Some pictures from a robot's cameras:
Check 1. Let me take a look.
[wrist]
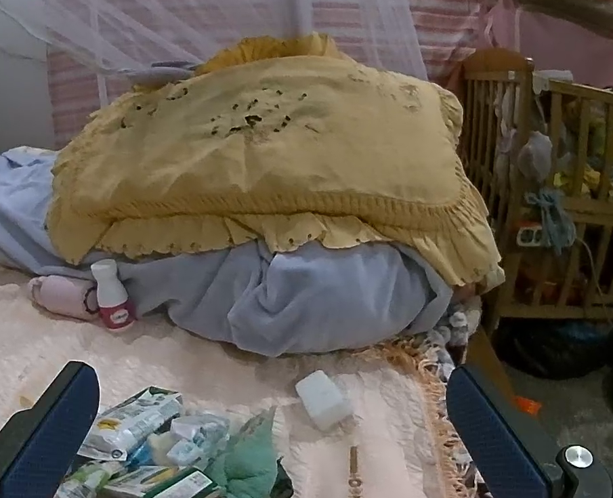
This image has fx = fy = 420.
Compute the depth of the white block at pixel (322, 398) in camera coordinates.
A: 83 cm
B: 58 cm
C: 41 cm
C

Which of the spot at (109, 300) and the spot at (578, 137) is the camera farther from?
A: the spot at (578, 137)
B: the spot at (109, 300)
A

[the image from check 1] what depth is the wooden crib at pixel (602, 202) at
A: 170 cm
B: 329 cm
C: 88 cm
C

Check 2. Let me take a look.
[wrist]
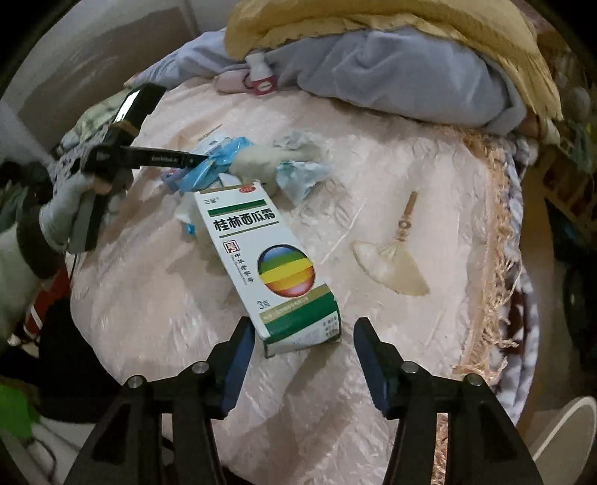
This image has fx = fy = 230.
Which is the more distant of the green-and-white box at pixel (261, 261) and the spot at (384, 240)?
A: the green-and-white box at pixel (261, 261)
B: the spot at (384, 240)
B

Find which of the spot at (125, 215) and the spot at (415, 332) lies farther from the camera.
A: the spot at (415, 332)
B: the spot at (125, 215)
B

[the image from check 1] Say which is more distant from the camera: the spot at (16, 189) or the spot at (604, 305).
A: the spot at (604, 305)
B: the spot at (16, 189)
A

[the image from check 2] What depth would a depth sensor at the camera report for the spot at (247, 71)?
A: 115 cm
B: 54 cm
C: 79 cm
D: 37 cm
D

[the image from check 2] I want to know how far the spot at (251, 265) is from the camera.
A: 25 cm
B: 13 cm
B

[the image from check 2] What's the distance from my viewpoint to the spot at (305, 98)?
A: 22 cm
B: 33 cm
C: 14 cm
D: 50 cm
B

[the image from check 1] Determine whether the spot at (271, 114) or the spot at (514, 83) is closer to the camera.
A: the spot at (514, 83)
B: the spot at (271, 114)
B

